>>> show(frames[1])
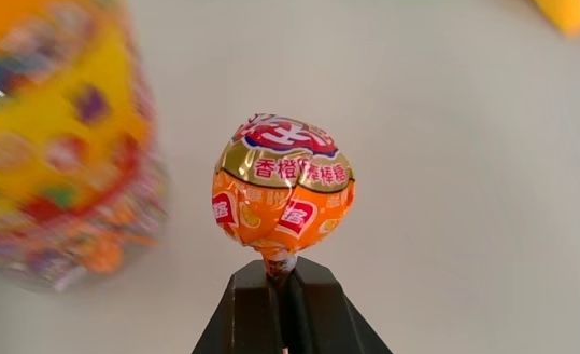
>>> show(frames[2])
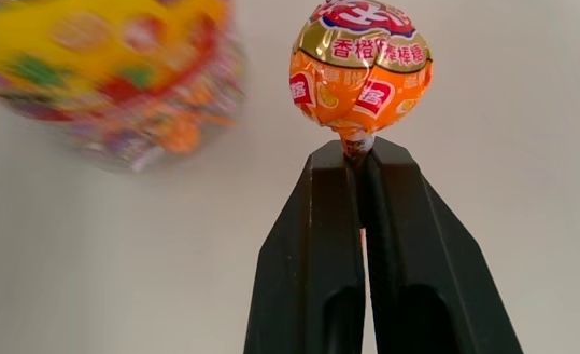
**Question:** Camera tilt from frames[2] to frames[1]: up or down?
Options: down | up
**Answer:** up

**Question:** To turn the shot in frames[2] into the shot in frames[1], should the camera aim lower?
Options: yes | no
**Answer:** no

